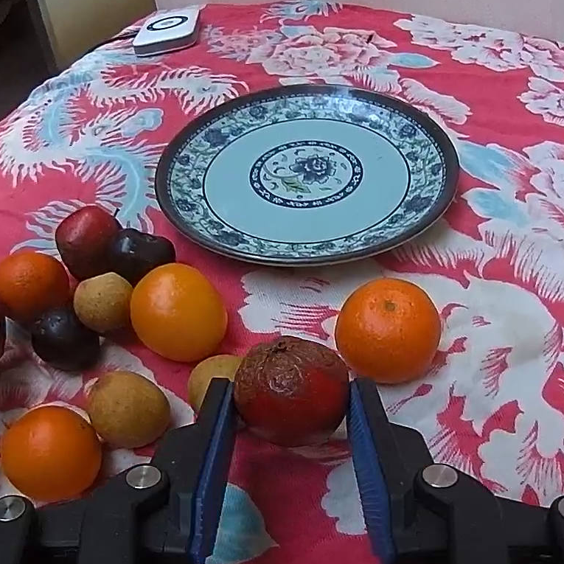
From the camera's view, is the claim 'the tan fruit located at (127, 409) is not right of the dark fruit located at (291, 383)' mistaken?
no
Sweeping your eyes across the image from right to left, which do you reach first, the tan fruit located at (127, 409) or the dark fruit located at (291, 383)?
the dark fruit
